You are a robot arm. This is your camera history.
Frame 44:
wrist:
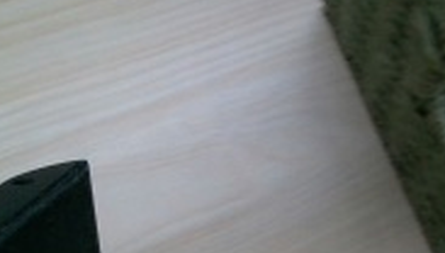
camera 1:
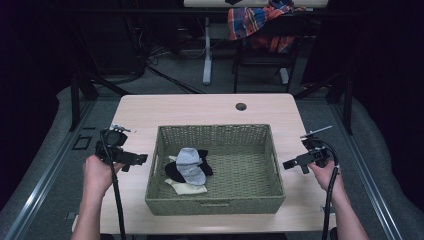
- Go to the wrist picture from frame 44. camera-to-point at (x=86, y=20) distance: 290 millimetres.
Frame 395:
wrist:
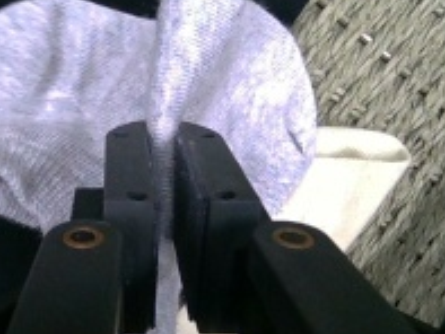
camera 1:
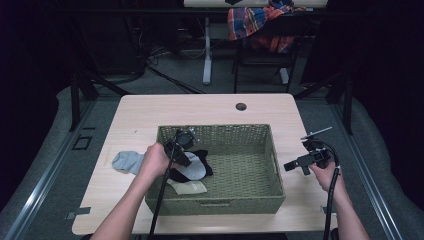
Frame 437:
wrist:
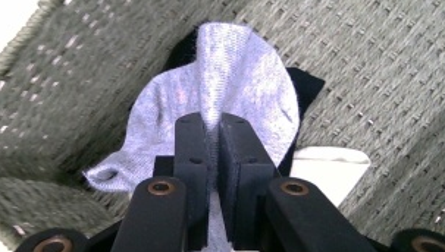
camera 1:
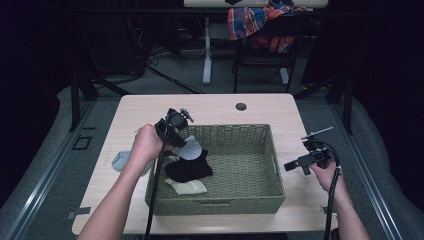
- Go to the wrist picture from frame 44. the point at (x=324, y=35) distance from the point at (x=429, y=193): 103 millimetres.
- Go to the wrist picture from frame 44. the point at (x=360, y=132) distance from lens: 249 millimetres.
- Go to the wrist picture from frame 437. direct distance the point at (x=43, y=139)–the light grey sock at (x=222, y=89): 160 millimetres.
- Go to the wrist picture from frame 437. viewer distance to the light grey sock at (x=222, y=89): 122 millimetres.
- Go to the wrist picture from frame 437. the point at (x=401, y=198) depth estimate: 254 millimetres.
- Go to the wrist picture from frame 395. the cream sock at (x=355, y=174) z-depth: 175 millimetres.
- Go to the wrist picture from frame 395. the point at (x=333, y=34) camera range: 186 millimetres.
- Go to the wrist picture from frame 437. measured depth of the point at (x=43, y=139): 215 millimetres.
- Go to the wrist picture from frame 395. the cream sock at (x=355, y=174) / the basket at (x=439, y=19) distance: 70 millimetres.
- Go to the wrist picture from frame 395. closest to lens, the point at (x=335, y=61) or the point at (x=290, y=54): The point at (x=290, y=54).
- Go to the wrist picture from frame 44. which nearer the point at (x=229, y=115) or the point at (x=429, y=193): The point at (x=429, y=193).
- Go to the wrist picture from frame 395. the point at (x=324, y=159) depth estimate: 172 millimetres.
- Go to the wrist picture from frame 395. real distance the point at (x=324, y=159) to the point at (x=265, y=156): 32 millimetres.
